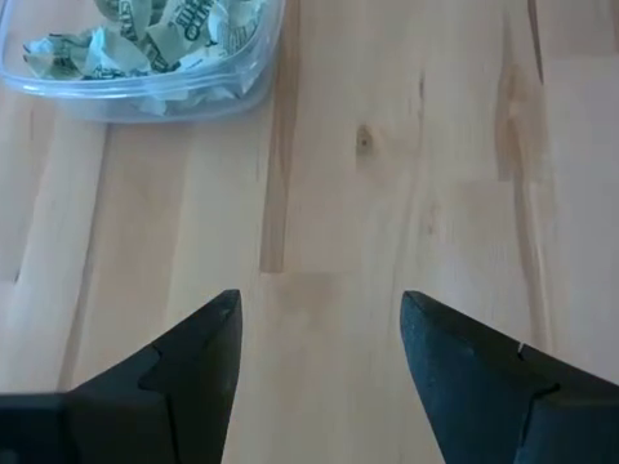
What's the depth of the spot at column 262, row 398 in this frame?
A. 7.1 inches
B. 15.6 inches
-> A.
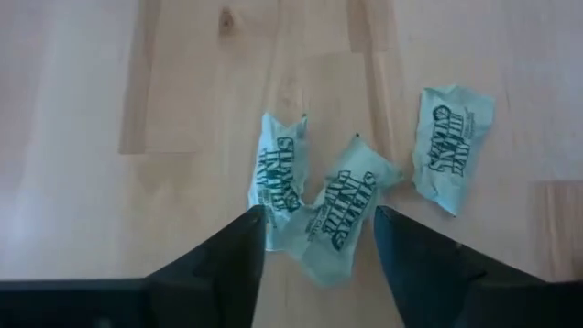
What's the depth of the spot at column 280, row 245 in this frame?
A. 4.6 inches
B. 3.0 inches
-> A.
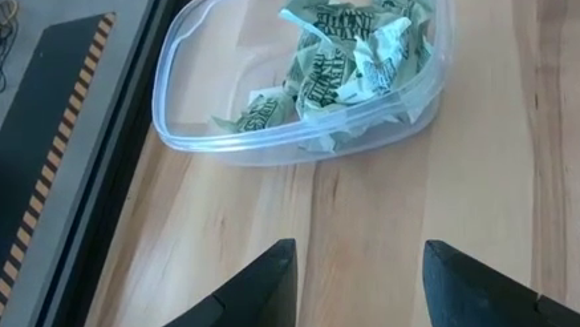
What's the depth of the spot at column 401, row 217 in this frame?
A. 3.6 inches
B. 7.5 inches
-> B.
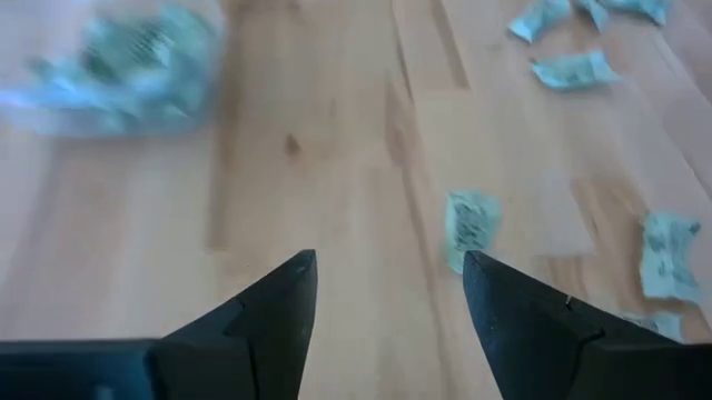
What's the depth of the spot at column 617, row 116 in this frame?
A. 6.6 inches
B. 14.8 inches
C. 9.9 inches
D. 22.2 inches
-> C.
